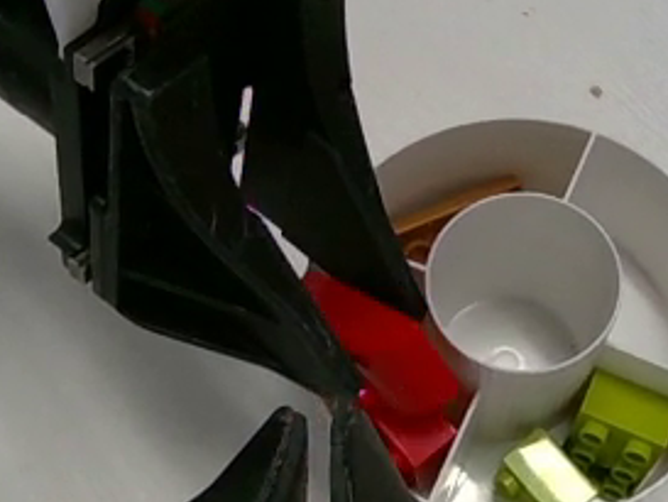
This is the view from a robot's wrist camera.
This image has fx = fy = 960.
Of the point at (590,344) and the point at (96,59), the more distant from the viewpoint is the point at (590,344).
The depth gap between the point at (86,140) and the farther point at (30,341) is 18.7 cm.
Straight-line distance, the point at (590,344) to the point at (30,341): 25.5 cm.
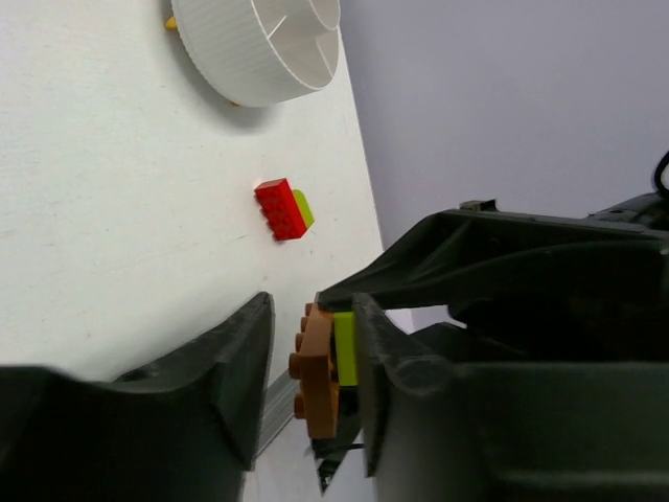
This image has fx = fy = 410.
Of the point at (142,217) and the point at (50,160), the more distant from the viewpoint is the point at (142,217).
Straight-line distance, the point at (36,278) to the point at (339,134): 46.1 cm.
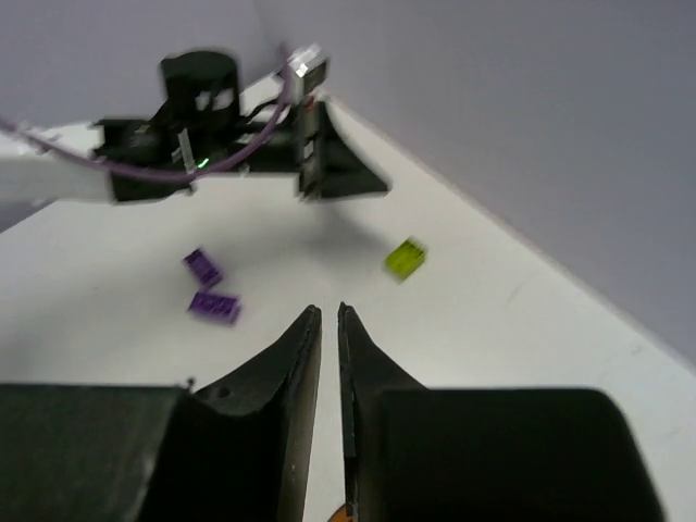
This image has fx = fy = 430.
Of the point at (128,188) and the point at (377,212), the more distant from the viewpoint is the point at (377,212).
Straight-line distance, the point at (451,320) to the point at (199,270): 33.9 cm.
